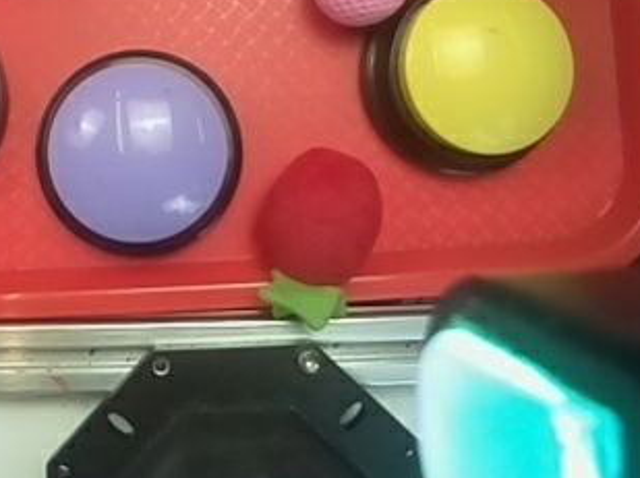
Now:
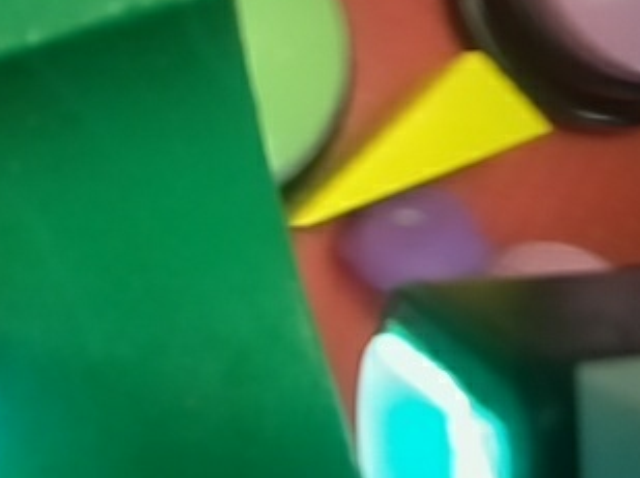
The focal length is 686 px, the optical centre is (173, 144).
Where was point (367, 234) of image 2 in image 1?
out of view
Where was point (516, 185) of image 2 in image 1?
out of view
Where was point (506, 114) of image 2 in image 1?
out of view
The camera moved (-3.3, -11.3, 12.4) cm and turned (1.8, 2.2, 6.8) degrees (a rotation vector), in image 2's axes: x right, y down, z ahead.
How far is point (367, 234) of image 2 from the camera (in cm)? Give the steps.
Match in image 1: out of view, so can't triangulate
Estimated depth ≈ 16.5 cm
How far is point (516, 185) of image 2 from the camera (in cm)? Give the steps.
Match in image 1: out of view, so can't triangulate
Estimated depth ≈ 18.9 cm
